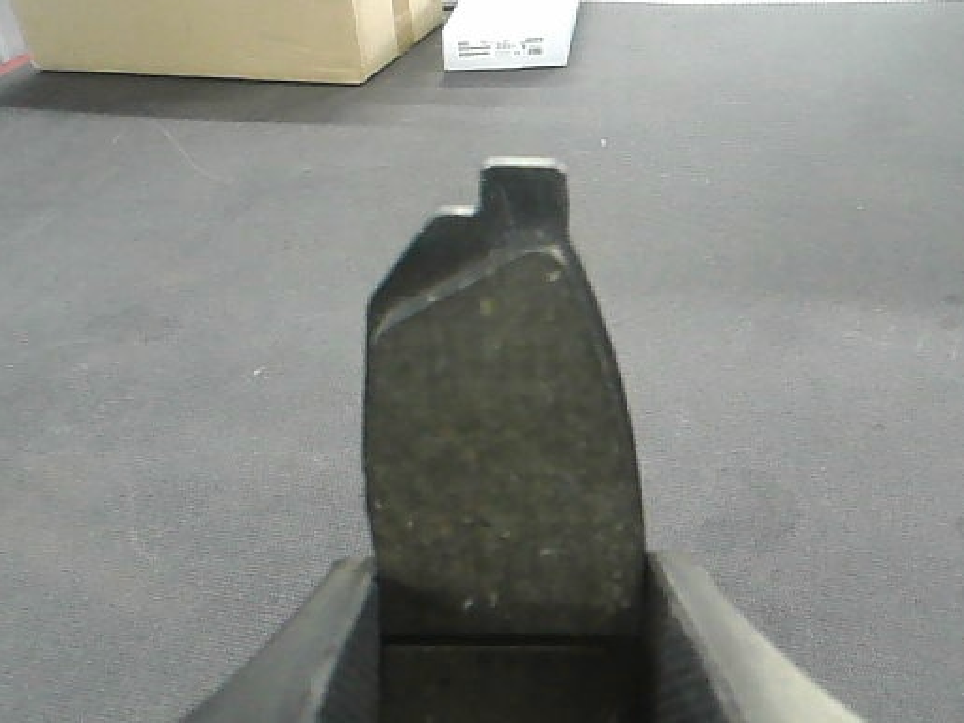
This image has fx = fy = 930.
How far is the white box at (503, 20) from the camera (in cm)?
107.0
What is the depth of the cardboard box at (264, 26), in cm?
113.1
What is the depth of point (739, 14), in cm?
117.0
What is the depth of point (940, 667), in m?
0.39
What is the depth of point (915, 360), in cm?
55.8
